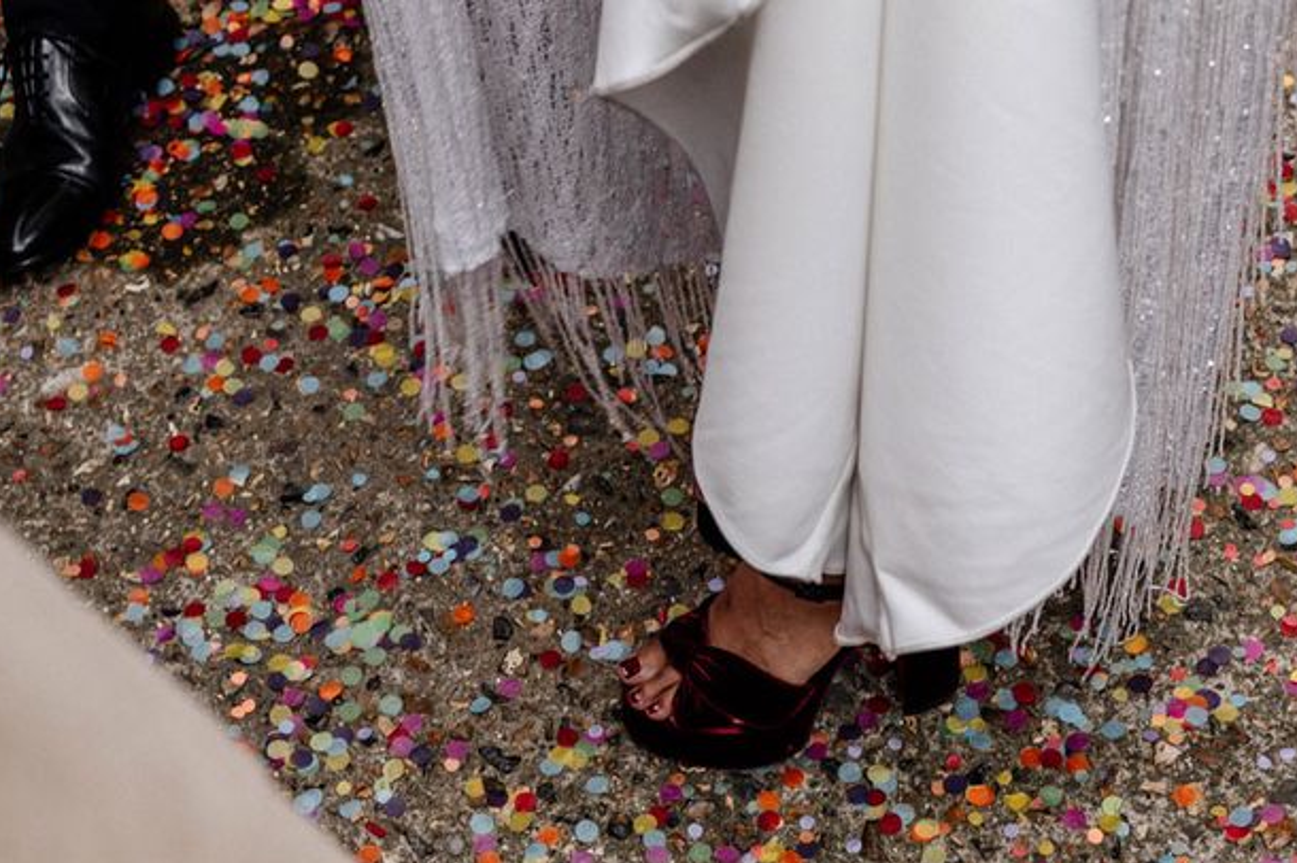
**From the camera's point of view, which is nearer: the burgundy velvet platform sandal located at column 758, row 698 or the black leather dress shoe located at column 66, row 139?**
I'd say the burgundy velvet platform sandal.

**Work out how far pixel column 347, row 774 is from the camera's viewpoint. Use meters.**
Close to 1.62 metres.

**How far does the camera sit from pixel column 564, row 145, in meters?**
About 1.37 metres.

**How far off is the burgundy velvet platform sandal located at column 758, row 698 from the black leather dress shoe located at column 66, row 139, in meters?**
Looks like 0.73 metres.

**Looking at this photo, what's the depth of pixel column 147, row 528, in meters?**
Around 1.74 metres.

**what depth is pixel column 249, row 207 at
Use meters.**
Estimated at 1.90 metres.

